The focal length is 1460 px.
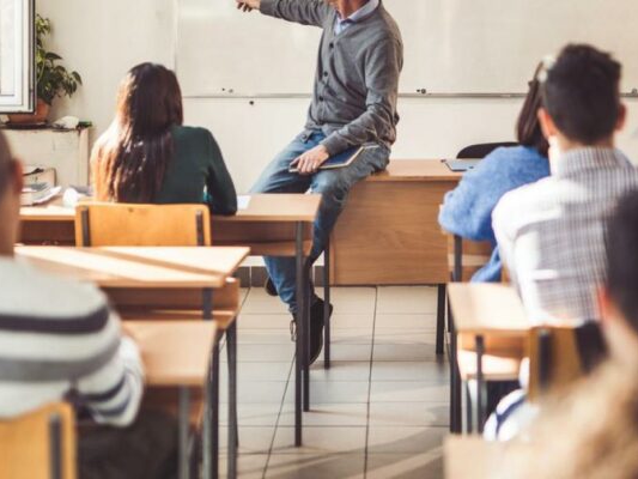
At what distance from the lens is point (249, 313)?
6.65m

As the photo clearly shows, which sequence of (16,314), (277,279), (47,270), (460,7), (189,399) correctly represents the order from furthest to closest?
(460,7) > (277,279) > (47,270) > (189,399) > (16,314)

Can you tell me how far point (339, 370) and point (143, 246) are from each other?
5.30ft

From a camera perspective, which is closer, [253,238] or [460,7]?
[253,238]

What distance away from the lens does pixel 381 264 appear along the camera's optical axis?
562 centimetres

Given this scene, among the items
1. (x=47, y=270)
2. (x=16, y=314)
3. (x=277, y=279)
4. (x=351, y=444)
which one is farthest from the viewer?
(x=277, y=279)

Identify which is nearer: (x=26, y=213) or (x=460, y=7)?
(x=26, y=213)

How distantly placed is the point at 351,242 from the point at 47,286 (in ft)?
11.0

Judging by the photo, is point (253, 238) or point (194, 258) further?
point (253, 238)

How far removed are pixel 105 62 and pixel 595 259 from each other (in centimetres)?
488

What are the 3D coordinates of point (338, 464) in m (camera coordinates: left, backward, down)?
(-0.06, -4.37, 0.67)

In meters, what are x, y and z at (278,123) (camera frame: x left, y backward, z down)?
(0.21, -7.38, -0.59)

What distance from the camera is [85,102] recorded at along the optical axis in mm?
7437

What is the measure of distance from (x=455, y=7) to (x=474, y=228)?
3612 mm

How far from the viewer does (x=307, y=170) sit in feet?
17.8

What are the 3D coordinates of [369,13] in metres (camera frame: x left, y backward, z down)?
(-0.19, -5.61, -0.87)

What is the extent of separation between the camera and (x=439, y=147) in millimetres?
7368

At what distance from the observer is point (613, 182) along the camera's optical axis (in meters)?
2.95

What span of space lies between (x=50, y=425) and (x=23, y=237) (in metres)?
2.76

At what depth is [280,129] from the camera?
24.3 ft

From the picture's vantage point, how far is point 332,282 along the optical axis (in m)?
5.62

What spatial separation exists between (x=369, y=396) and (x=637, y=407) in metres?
3.94

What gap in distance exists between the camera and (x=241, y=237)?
487 cm
